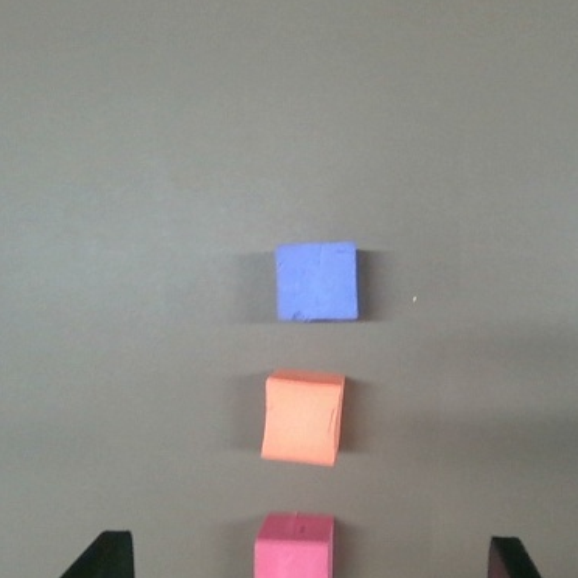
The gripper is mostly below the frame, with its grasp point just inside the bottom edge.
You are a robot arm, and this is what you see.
1. Tell me the up/down offset of the purple cube located at (316,272) relative to the end effector's line of sight in the wrist image.
8.9 centimetres up.
2. What is the lateral distance, with direction, from the gripper tips to the pinkish-red cube located at (294,544)?
3.5 centimetres left.
3. What's the straight-line gap from fingertip to the orange block?
31.7 centimetres.
4. Report the distance the pinkish-red cube located at (294,544) lies ahead of the fingertips along the gripper's heading.
30.8 centimetres.
5. Along the direction of approach, how far does the purple cube located at (316,272) lie ahead of the tips?
30.9 centimetres.
